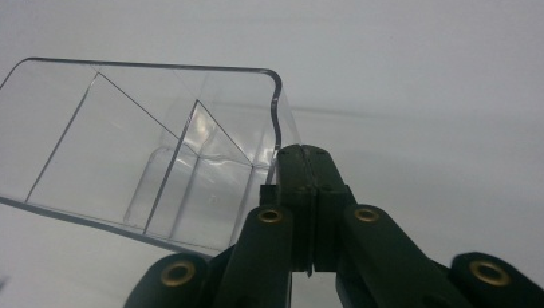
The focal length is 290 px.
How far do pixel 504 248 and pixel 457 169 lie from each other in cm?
4.4

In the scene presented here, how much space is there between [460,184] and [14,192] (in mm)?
327

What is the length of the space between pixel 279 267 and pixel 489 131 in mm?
165

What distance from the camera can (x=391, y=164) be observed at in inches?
6.70

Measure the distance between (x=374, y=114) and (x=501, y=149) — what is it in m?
0.070

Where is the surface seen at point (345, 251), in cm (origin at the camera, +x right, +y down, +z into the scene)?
(1.9, 2.5, 7.4)

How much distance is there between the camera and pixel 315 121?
0.194 meters

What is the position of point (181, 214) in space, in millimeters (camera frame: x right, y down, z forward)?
(-60, 41, 193)

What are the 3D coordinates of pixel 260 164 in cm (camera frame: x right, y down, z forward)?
(-0.8, 0.7, 19.3)

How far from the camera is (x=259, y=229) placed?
2.71 inches

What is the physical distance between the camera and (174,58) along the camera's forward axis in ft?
0.829

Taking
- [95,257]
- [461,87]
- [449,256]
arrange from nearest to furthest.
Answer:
[449,256] < [461,87] < [95,257]

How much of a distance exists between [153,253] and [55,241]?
0.084 meters

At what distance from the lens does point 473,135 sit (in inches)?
6.47

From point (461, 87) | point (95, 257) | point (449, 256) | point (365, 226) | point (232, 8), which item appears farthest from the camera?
point (232, 8)

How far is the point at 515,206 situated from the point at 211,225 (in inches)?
6.63

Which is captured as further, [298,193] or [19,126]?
[19,126]

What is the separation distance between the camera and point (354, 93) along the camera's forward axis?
0.194 m

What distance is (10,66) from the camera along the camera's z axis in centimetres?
31.6

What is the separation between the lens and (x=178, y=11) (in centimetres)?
27.6

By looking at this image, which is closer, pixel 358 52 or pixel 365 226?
pixel 365 226

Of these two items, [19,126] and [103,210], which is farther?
[19,126]

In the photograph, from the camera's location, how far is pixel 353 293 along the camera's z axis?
2.74 inches
